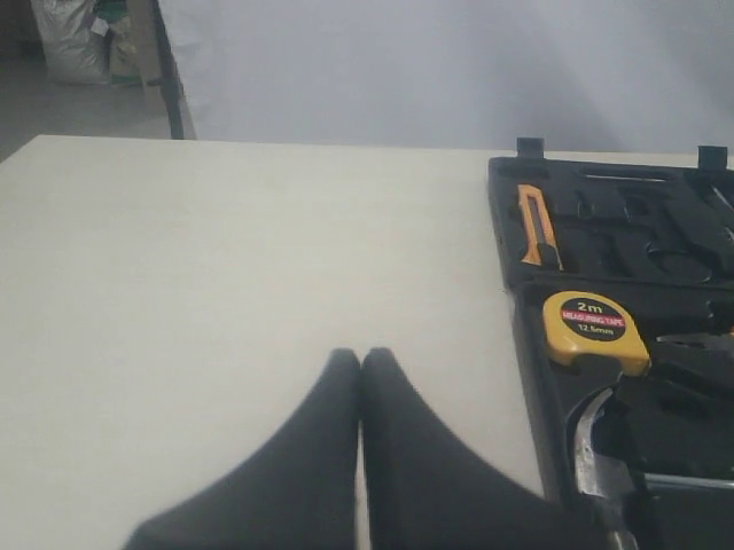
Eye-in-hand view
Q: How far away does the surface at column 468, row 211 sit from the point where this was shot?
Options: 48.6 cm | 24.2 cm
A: 48.6 cm
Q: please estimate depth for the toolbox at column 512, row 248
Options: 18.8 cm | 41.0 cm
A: 41.0 cm
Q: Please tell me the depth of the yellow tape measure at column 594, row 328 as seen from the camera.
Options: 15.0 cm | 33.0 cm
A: 33.0 cm
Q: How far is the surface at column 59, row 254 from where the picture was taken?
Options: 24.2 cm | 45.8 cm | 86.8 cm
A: 45.8 cm
